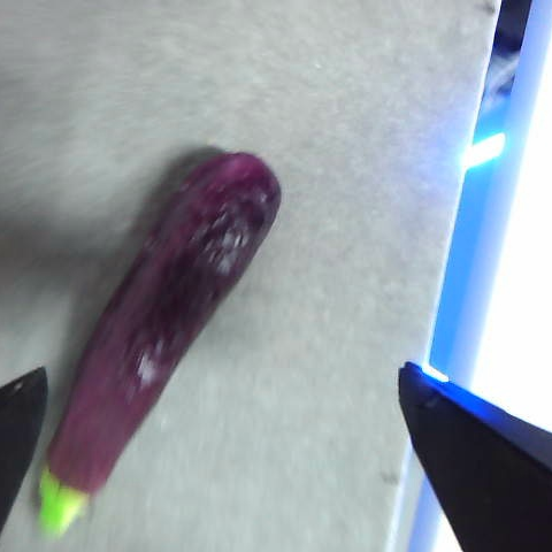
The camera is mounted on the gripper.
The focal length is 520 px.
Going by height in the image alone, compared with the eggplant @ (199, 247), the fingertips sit lower.
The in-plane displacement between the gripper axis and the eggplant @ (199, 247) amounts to 0.009 metres left and 0.014 metres up.
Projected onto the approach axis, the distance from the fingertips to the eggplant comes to 0.071 metres.
